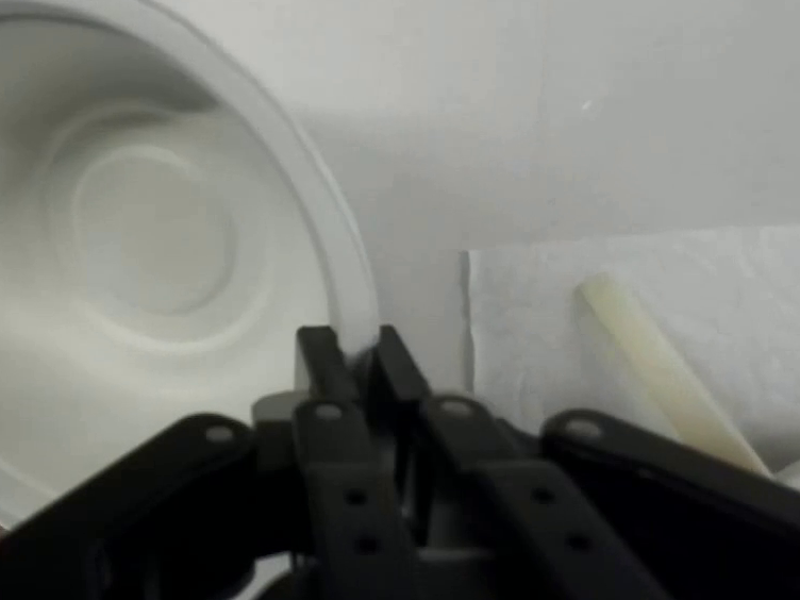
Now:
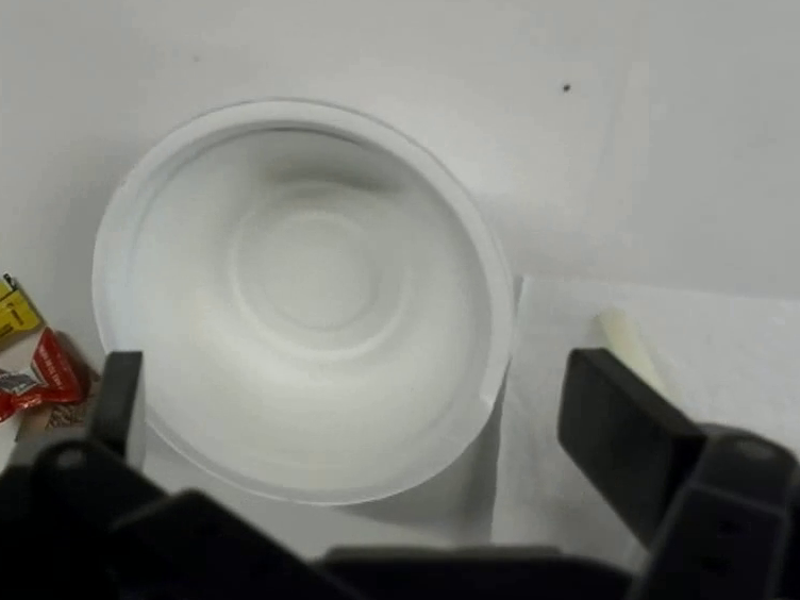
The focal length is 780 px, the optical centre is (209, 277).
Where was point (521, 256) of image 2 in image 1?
[460, 225]
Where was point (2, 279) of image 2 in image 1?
out of view
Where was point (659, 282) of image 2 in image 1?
[652, 226]
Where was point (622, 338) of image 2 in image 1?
[620, 314]
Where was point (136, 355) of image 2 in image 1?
on the gripper
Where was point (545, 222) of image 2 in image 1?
[482, 172]
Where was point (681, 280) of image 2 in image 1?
[682, 218]
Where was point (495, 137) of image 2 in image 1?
[392, 67]
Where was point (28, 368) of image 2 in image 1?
out of view
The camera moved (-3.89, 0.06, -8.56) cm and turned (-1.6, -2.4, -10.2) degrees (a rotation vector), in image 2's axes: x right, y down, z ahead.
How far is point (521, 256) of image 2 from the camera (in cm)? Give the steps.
In image 1: (460, 225)
Lens distortion: small
With the camera's turn undone = (460, 225) rotated by (1.6, 2.4, 10.2) degrees = (504, 251)
Shift in x = 504 − 521 = -17 px
Pixels from centre = 504 − 209 = 295 px
Depth = (focal length × move right − pixels from centre × move ahead) ÷ shift = (780 × (-3.89) − 295 × (-8.56)) ÷ (-17) = (-3034.2 − (-2525.2)) ÷ (-17) = -509 ÷ (-17) = 29.9 cm
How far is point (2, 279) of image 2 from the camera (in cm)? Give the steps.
In image 1: out of view, so can't triangulate
Depth by eye ≈ 38.7 cm
